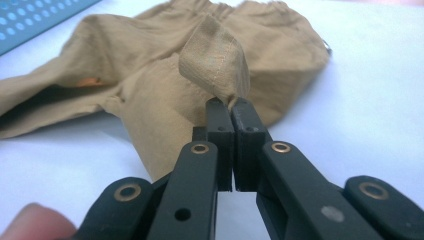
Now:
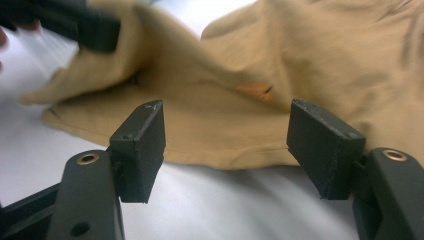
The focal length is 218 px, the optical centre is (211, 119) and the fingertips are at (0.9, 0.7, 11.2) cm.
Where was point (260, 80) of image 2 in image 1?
[89, 75]
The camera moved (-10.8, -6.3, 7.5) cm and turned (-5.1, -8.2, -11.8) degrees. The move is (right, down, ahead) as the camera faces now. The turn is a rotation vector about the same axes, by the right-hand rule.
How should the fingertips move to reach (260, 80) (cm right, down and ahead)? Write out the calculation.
Match in image 1: (89, 75)
Lens distortion: small
With the camera's turn undone = (89, 75) rotated by (5.1, 8.2, 11.8) degrees = (137, 38)
Shift in x = 137 - 260 = -123 px
Pixels from centre = 137 - 211 = -74 px
Depth = (focal length * move right - pixels from centre * move ahead) / shift = (218 * (-10.8) - (-74) * 7.5) / (-123) = (-2354.4 - (-555)) / (-123) = -1799.4 / (-123) = 14.6 cm
Right of the camera = (x - centre x) * depth / focal length = (260 - 211) * 14.6 / 218 = 3.3 cm
Down from the camera = (y - centre y) * depth / focal length = (80 - 119) * 14.6 / 218 = -2.6 cm
Offset = (right, down, depth) - fingertips = (3.3, -2.6, 14.6) - (0.9, 0.7, 11.2) = (2.4, -3.3, 3.4) cm
If I closed now, would that point be between the fingertips? no
